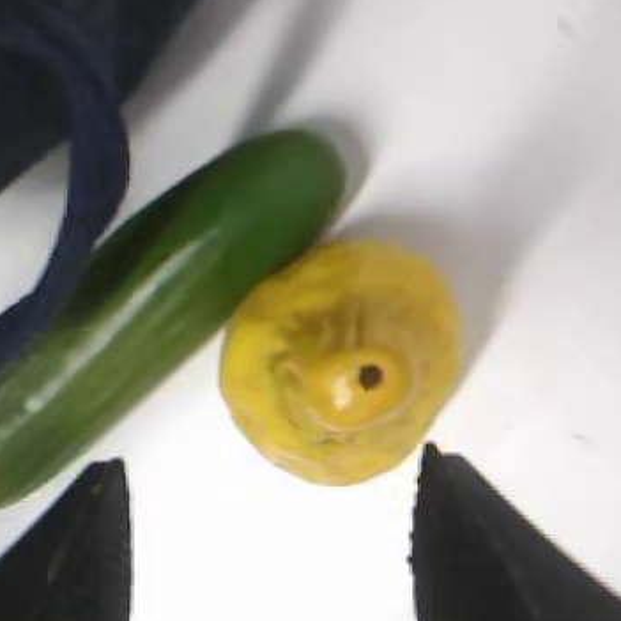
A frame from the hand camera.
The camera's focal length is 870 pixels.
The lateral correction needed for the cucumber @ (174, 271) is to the left.
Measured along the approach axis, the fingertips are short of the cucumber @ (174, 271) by 5.7 inches.
